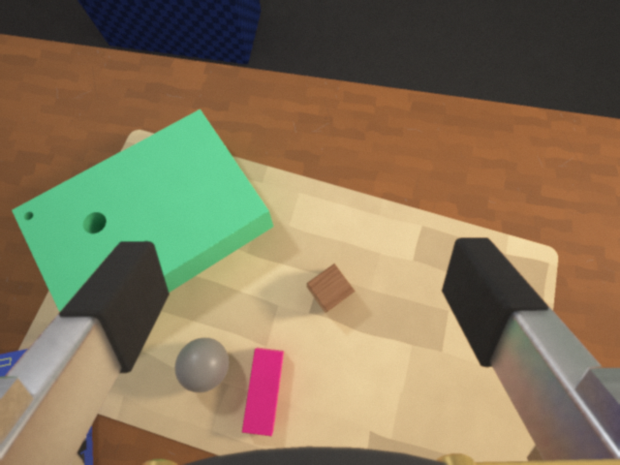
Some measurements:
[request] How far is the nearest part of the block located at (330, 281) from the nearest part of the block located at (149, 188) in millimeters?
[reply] 79mm.
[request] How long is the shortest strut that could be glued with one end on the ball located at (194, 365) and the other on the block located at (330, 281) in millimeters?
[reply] 103mm.
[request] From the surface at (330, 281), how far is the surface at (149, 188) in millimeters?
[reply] 208mm.
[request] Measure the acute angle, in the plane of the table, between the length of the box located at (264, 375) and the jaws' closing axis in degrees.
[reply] 82°.
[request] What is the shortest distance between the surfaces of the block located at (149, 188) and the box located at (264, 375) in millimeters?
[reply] 103mm.
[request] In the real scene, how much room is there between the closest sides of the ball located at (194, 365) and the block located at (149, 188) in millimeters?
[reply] 62mm.
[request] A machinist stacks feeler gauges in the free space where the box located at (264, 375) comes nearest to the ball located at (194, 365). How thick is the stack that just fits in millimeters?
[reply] 22mm.
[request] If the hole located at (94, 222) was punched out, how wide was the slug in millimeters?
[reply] 23mm.
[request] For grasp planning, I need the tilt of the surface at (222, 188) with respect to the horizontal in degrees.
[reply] 0°.
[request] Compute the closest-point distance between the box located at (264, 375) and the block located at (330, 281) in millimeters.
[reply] 58mm.
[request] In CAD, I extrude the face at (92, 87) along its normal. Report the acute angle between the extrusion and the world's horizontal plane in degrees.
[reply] 90°.
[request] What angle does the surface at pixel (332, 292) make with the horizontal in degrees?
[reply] 0°.
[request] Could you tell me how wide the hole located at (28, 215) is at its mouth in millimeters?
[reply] 9mm.
